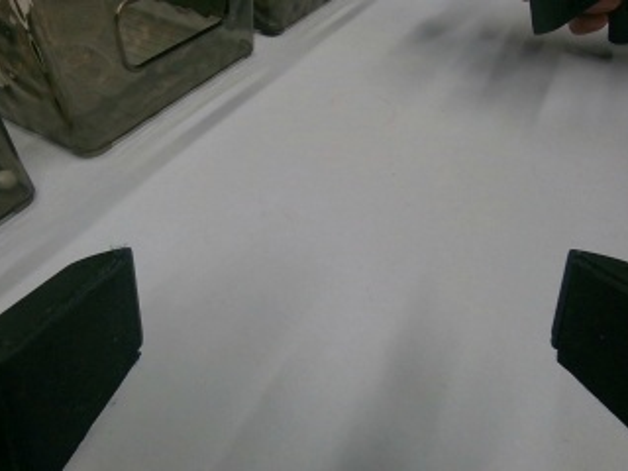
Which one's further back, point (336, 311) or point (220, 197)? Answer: point (220, 197)
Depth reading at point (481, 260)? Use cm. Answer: 18.9
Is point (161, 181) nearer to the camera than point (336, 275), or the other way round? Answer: point (336, 275)
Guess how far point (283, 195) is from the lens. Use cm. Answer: 20.7
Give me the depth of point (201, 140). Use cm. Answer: 23.0
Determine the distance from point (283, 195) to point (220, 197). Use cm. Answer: 3.0
